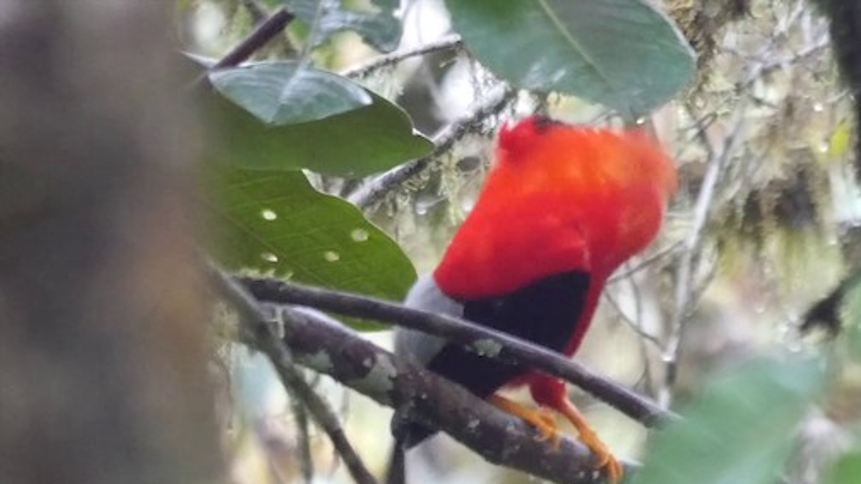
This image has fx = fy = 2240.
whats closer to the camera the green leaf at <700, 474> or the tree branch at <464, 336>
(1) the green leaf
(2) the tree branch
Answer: (1) the green leaf
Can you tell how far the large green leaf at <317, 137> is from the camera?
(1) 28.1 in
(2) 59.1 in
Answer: (2) 59.1 in
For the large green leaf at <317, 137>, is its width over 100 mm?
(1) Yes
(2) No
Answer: (2) No
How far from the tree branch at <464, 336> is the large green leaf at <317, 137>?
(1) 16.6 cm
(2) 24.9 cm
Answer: (1) 16.6 cm
